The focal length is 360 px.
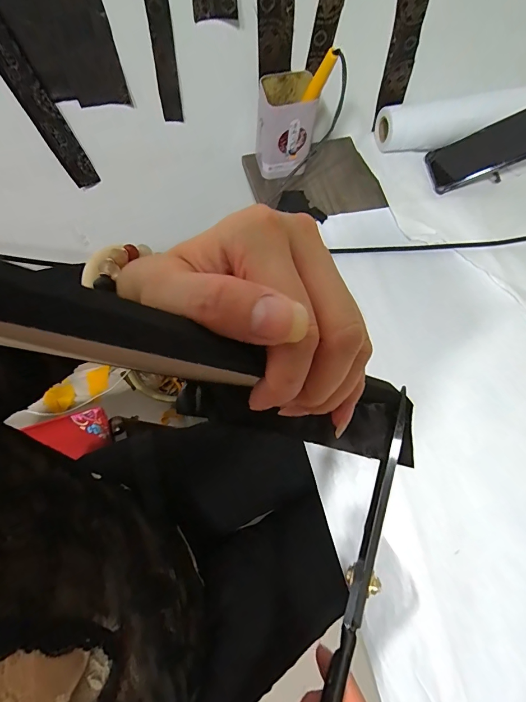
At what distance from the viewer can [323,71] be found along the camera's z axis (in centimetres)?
41.4

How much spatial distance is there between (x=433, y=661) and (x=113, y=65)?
0.735 metres

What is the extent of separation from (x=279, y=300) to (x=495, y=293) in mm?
494

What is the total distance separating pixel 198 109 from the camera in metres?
0.498

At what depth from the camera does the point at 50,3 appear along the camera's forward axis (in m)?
0.383

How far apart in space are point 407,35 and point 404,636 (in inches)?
28.70

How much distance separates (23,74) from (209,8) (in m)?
0.228

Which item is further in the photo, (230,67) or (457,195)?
(457,195)

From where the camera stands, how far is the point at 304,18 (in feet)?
1.412

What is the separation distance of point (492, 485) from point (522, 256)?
1.079ft

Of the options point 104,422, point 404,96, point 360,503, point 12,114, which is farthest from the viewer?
point 104,422

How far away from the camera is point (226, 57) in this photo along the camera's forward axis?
1.455 feet

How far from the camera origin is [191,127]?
0.521 meters

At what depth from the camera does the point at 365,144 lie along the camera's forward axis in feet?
1.910

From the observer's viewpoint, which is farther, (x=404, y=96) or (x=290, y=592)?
(x=404, y=96)

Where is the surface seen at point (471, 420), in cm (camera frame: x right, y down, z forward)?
(25.6, 8.6, 43.6)

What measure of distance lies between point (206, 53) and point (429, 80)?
1.080 feet

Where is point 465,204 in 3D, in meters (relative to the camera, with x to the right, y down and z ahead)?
(0.317, -0.230, 0.556)

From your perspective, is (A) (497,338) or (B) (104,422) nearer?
(A) (497,338)

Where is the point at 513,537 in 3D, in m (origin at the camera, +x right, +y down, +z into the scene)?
(0.273, 0.202, 0.387)

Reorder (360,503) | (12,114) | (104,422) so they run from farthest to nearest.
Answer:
(104,422)
(12,114)
(360,503)

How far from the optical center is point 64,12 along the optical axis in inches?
15.46

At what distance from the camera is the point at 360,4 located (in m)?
0.434
